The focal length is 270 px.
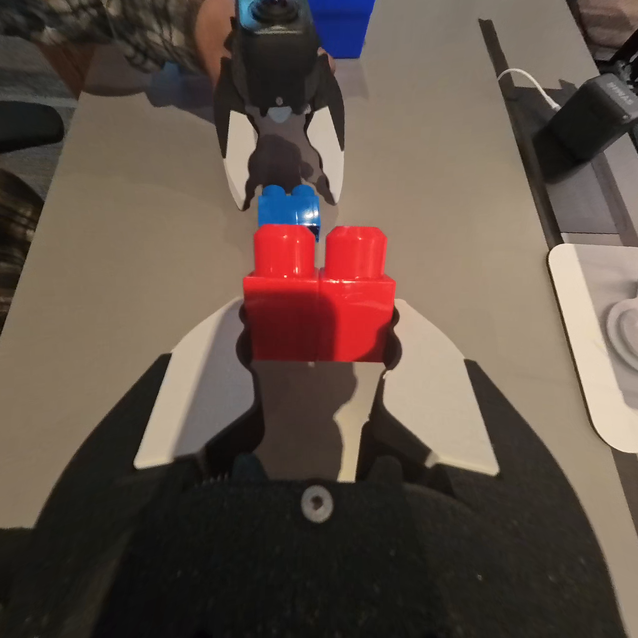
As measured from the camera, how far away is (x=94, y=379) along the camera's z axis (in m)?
0.246

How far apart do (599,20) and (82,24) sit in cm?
316.5

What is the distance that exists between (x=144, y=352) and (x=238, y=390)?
230mm

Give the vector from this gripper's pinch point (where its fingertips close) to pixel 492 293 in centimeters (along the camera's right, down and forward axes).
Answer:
(19.5, -2.0, 15.6)

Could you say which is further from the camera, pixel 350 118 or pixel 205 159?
pixel 350 118

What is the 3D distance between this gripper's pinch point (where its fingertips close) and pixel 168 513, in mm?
109

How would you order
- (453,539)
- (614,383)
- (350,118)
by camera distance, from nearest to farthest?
(453,539)
(614,383)
(350,118)

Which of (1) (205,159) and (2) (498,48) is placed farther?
(2) (498,48)

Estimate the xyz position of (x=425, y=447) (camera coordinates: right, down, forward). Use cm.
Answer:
(2.5, 3.0, 6.3)

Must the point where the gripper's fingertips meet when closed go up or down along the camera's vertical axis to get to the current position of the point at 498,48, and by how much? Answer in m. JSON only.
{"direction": "up", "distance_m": 0.425}

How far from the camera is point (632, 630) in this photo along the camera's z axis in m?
0.216

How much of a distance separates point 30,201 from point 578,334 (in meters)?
0.683

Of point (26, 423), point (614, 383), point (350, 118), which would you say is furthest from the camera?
point (350, 118)

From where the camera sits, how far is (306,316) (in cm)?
11.4

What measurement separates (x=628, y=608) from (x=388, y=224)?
40.3 cm

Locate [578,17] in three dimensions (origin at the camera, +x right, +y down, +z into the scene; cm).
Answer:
(175.0, -203.7, 180.6)

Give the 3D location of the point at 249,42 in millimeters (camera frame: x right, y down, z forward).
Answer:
(-38, -153, 148)

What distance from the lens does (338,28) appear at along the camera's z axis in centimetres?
35.8

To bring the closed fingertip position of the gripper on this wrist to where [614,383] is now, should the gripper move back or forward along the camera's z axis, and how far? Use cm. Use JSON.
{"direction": "forward", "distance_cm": 13.0}

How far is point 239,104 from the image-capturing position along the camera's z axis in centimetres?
23.2

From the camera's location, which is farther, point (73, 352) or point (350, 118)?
point (350, 118)

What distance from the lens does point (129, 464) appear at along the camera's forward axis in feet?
0.192

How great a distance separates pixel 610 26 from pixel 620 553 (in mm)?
3187

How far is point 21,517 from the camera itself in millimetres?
212

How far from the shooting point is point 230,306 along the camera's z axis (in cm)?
11.6

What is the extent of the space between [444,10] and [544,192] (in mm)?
377

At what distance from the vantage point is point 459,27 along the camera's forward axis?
438 mm
